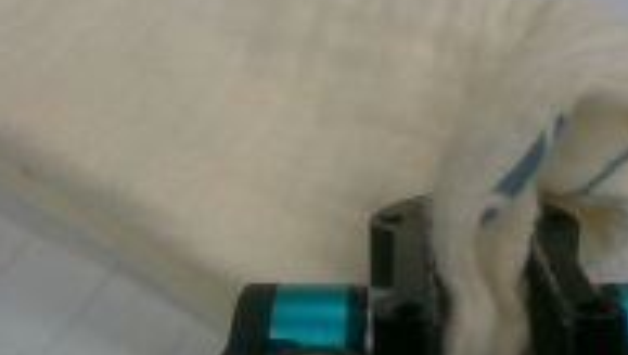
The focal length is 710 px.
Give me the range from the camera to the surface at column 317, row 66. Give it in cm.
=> 11.0 cm.
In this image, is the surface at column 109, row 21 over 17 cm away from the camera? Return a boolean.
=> False
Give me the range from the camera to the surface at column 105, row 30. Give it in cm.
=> 12.7 cm.
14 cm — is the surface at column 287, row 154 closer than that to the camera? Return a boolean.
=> True
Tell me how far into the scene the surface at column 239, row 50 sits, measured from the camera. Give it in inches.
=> 4.6 in.
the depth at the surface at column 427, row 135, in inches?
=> 3.9 in.
